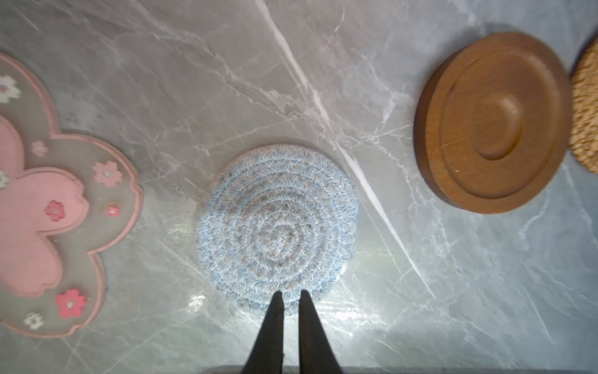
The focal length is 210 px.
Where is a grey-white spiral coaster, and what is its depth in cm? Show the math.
Pixel: (277, 225)
Edge pixels: (199, 221), (355, 234)
Size in the image = sqrt((355 - 199)**2 + (234 - 221)**2) = 157 px
Physical size ~ 10.0 cm
Depth = focal length * physical size / size in the image = 210 * 10.0 / 157 = 13.4 cm
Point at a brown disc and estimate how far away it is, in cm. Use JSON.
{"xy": [493, 126], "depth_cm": 14.4}
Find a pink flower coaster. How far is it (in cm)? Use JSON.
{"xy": [67, 214], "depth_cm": 12.3}
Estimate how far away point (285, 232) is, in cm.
13.5
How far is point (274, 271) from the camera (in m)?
0.138
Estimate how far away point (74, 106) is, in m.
0.118
